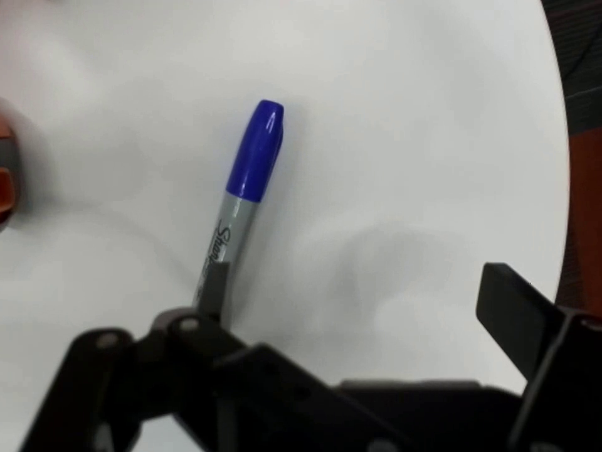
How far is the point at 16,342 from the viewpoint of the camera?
0.781ft

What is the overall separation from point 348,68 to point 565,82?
1.099m

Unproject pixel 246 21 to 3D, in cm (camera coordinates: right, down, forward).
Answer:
(-2.7, -10.1, 22.7)

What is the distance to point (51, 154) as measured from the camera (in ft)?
0.728

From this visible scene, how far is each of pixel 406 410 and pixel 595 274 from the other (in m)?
1.379

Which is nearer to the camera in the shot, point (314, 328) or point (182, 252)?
point (182, 252)

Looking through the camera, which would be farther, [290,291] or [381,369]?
[381,369]

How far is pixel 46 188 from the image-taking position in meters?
0.225

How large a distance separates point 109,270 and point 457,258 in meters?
0.196

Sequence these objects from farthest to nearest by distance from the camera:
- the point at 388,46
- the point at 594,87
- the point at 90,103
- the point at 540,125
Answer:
the point at 594,87
the point at 540,125
the point at 388,46
the point at 90,103

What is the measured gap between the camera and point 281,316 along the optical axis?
10.38 inches

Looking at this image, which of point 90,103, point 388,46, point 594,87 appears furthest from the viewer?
point 594,87

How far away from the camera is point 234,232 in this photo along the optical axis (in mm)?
227

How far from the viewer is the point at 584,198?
1.201 meters

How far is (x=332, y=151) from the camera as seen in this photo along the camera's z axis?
24.9cm

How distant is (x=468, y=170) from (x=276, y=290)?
0.126 meters

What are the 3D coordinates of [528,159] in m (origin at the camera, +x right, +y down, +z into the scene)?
(0.127, -0.037, 0.269)

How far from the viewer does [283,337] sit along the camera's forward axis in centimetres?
26.7

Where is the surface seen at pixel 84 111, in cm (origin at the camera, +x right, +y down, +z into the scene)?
(-10.7, -5.7, 22.1)

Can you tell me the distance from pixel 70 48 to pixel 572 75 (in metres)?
1.209

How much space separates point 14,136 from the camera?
21.7 centimetres

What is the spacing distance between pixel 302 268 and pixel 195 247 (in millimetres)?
61

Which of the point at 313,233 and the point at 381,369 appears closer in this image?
the point at 313,233
